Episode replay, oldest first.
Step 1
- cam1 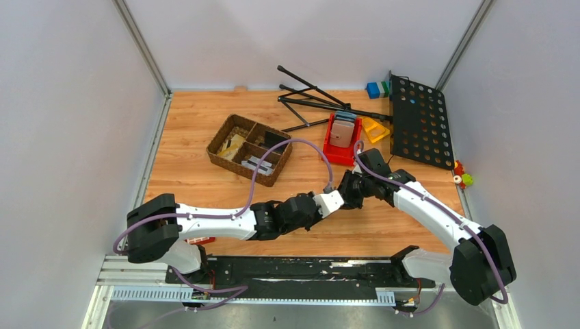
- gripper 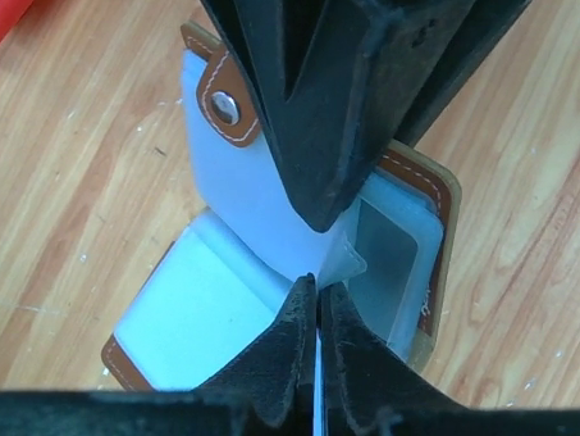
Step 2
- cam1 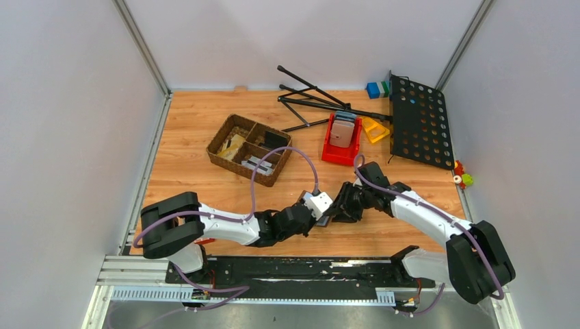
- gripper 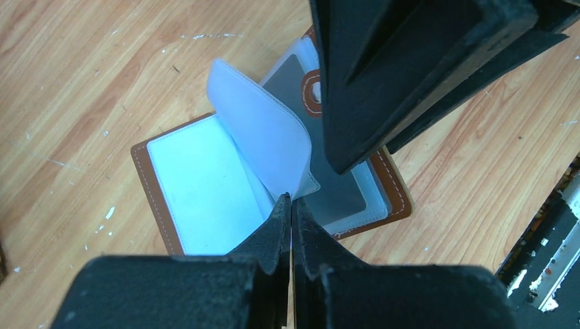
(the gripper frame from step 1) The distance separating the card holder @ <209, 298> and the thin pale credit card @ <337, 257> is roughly 64 mm.
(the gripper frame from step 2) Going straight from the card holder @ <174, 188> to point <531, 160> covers 224 mm.
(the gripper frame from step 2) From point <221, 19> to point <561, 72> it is 226 mm.
